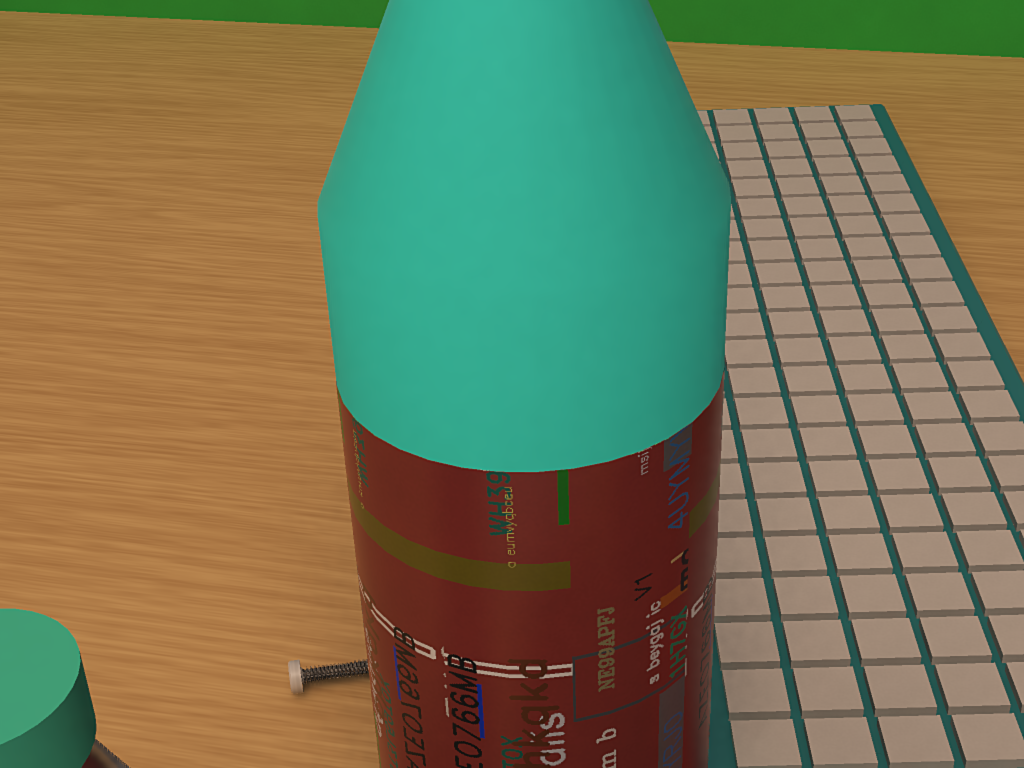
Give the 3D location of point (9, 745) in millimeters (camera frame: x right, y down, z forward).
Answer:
(-67, 48, 213)

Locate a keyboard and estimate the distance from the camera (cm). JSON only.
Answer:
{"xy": [860, 465], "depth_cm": 51.0}

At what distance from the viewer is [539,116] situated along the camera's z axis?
10.11 inches

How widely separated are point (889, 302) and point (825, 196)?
96mm

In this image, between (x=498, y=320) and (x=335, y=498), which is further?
(x=335, y=498)

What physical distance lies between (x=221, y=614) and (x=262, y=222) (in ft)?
0.875

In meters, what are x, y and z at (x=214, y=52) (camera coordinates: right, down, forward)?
(-0.167, -0.186, 0.891)

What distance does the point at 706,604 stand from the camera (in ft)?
1.070

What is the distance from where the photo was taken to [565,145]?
10.17 inches

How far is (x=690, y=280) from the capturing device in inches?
10.82

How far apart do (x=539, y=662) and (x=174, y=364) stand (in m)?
0.339

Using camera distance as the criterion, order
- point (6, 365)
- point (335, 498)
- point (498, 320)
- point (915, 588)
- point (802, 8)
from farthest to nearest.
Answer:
point (802, 8), point (6, 365), point (335, 498), point (915, 588), point (498, 320)

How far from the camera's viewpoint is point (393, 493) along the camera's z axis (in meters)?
0.296

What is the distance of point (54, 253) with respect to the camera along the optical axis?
69.1 centimetres

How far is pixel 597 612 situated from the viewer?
0.300 m

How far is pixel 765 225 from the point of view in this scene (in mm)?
646

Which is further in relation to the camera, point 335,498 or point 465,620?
point 335,498
